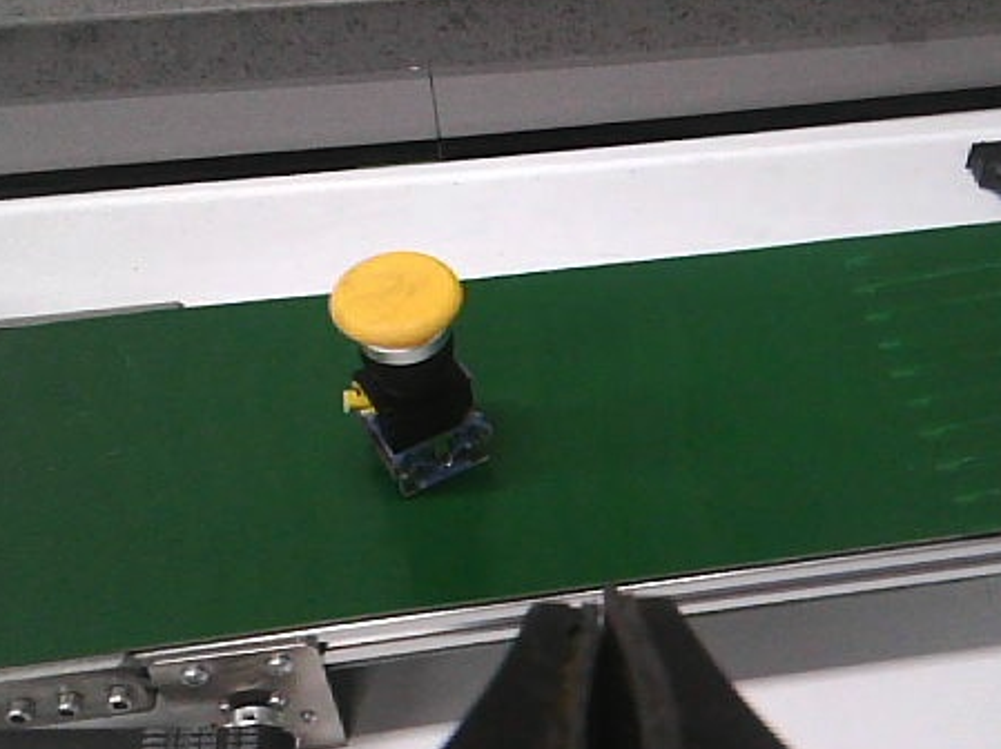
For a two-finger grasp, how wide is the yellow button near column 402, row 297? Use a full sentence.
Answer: From the image, the width of the yellow button near column 402, row 297 is estimated at 3.8 centimeters.
